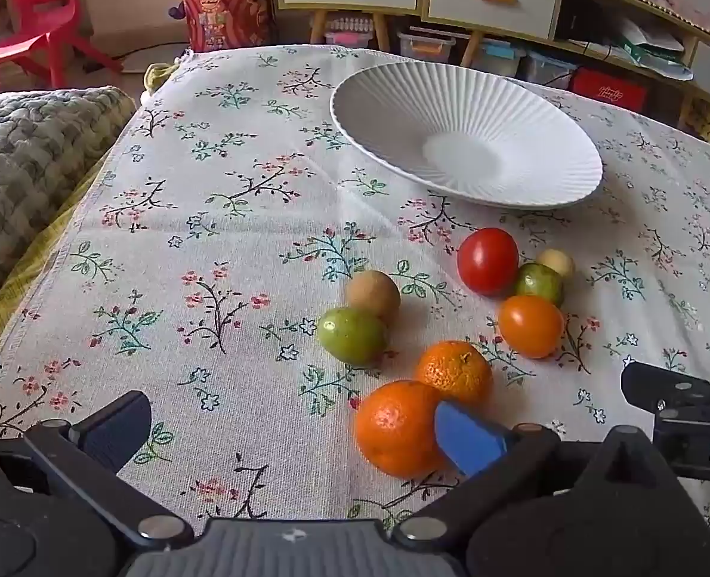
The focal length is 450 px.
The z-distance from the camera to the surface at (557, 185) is 28 centimetres.
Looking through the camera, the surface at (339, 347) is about 20 centimetres away.
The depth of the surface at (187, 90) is 36 centimetres.
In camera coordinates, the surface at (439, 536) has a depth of 6 centimetres.
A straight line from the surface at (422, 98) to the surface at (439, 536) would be 36 centimetres long.
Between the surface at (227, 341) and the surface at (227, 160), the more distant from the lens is the surface at (227, 160).
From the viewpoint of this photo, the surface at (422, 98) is 36 centimetres away.
